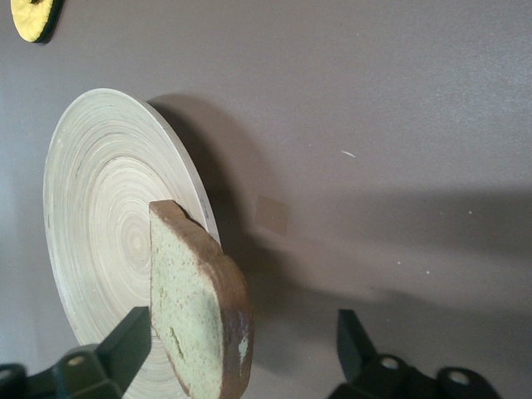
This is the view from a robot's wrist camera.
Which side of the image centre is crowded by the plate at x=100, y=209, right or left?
Left.
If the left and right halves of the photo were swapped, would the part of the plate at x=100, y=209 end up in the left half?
No.
